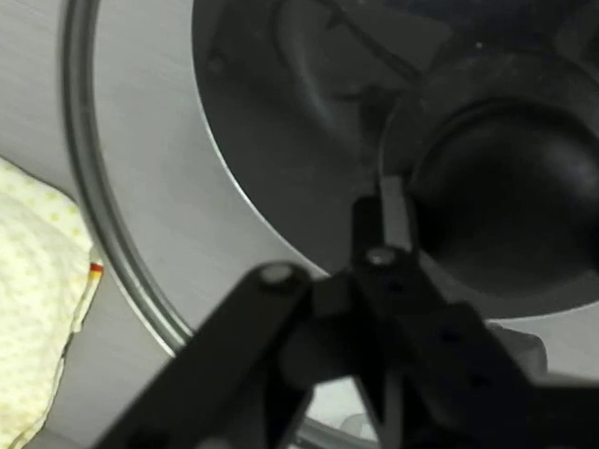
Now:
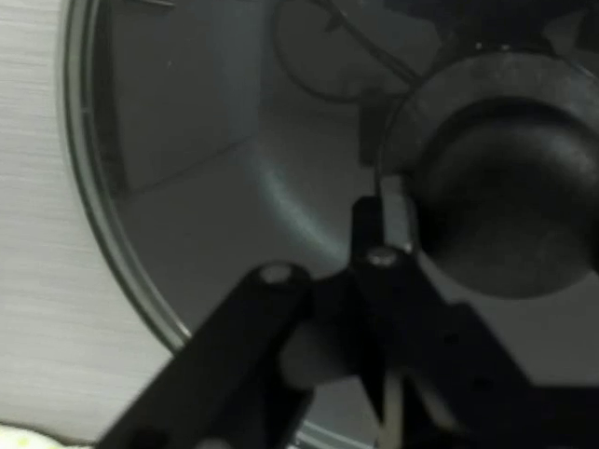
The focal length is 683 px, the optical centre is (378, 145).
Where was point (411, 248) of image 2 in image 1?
on the gripper
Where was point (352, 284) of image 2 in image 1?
on the gripper
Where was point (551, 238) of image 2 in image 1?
moved
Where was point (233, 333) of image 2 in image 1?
on the gripper
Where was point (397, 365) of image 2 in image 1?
on the gripper
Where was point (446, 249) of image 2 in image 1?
moved
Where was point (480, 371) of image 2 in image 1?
on the gripper
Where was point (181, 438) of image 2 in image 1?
on the gripper
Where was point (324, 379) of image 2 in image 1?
on the gripper
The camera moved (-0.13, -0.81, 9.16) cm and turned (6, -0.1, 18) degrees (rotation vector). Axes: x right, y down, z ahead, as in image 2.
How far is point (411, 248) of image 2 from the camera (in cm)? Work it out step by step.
In image 1: it moves with the camera, so can't triangulate
Depth by eye: about 13.1 cm
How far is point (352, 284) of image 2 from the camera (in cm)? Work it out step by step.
In image 1: it moves with the camera, so can't triangulate
Depth by eye: about 12.4 cm
